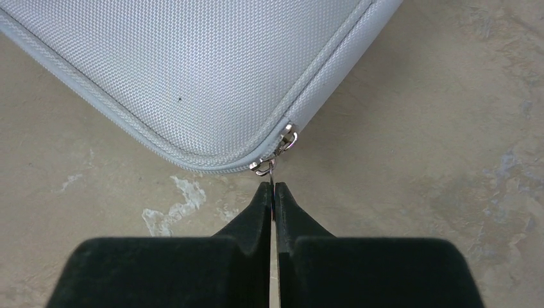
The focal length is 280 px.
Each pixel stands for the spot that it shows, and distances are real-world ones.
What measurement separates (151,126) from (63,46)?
59mm

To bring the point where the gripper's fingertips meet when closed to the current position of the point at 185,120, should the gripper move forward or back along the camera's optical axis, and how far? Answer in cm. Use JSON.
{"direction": "back", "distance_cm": 2.5}

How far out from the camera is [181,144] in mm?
126

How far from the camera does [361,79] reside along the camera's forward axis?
0.710 ft

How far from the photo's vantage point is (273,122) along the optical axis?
119 millimetres

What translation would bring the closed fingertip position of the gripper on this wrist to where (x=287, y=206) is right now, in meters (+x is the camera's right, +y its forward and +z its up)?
(0.005, -0.044, -0.003)

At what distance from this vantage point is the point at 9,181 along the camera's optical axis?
8.97 inches

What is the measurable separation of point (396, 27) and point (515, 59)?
9.5 centimetres

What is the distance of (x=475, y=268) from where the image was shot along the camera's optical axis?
0.725 feet

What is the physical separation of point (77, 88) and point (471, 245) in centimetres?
28.6

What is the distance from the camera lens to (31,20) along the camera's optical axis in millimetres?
134

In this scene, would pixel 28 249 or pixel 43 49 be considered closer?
pixel 43 49

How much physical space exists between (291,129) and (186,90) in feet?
0.165

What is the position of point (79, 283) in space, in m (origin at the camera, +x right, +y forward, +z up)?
(-0.023, 0.031, -0.014)

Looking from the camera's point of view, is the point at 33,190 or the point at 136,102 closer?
the point at 136,102

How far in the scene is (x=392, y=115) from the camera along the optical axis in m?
0.217

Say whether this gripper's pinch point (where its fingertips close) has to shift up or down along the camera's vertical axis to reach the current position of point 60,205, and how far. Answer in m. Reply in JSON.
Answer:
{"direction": "down", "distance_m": 0.023}

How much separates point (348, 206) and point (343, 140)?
2.08 inches

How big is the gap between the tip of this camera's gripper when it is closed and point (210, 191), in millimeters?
91

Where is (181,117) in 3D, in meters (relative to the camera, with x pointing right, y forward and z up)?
(-0.043, 0.125, 0.019)

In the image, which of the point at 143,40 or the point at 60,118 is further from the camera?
the point at 60,118

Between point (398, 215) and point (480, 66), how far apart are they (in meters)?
0.132

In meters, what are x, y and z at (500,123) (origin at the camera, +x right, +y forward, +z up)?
(0.174, 0.215, 0.028)

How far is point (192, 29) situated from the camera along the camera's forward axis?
0.122m

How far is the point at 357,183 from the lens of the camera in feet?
0.721
